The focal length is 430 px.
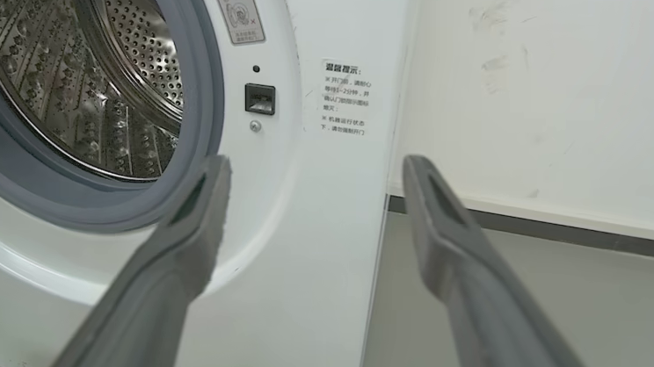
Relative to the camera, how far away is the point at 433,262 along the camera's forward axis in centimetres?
8.8

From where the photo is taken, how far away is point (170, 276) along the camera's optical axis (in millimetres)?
80

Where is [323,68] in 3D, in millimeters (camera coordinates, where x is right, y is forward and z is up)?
(-2, 265, 72)

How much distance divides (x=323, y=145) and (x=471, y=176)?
0.713 meters

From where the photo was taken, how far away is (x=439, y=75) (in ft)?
2.773

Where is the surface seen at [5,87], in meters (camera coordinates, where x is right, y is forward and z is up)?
(-0.375, 0.475, 0.111)

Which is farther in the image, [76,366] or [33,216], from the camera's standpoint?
[33,216]

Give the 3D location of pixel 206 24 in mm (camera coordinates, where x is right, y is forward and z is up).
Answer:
(-84, 288, 111)

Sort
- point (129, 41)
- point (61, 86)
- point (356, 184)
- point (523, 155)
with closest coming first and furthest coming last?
1. point (356, 184)
2. point (61, 86)
3. point (129, 41)
4. point (523, 155)

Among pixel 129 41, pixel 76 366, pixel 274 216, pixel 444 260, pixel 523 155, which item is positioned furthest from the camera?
pixel 523 155

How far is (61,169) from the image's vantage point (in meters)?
0.484

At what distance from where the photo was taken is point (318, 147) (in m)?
0.295

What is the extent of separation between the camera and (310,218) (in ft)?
1.077

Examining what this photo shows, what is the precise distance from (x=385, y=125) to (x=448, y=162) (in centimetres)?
69.0

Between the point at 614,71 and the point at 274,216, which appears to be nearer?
the point at 274,216

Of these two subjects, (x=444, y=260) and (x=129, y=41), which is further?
(x=129, y=41)

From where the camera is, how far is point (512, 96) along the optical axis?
83.1 centimetres

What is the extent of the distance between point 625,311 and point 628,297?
4.2 centimetres

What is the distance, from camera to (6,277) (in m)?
0.467

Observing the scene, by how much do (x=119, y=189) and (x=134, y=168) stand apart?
6.7cm

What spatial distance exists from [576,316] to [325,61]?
0.747 m

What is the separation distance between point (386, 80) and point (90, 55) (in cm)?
64.1

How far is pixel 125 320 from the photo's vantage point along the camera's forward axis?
69mm
